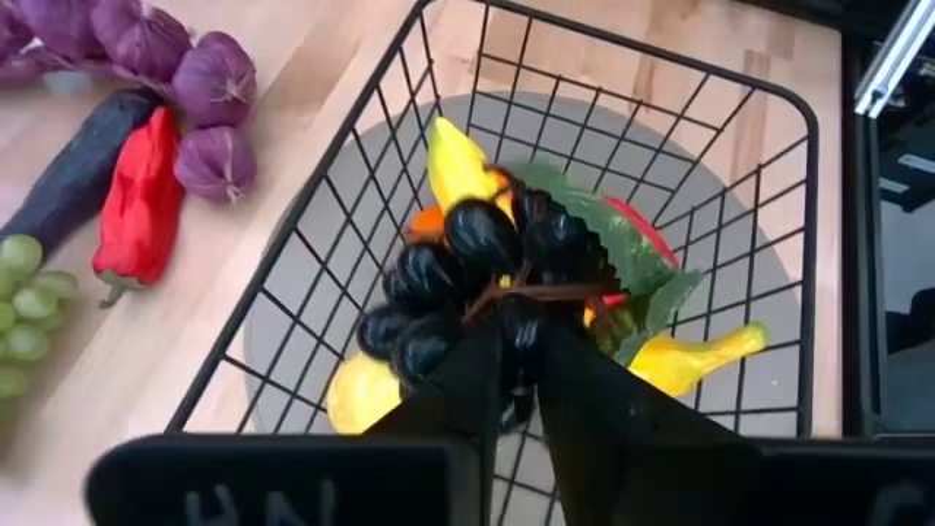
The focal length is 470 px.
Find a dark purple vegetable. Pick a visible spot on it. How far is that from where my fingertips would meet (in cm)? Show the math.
Where the fingertips would meet: pixel (515, 347), depth ~ 11.0 cm
Dark purple vegetable: pixel (63, 202), depth ~ 30.5 cm
Forward = object depth - fingertip depth = 30.5 - 11.0 = 19.5 cm
Right of the fingertips ~ -27.7 cm
Down from the fingertips ~ -6.0 cm
Straight-line distance = sqrt(forward**2 + right**2 + down**2) = sqrt(19.5**2 + (-27.7)**2 + (-6.0)**2) = 34.4 cm
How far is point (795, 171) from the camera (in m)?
0.414
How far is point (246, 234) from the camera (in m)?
0.344
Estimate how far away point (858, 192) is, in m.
0.382
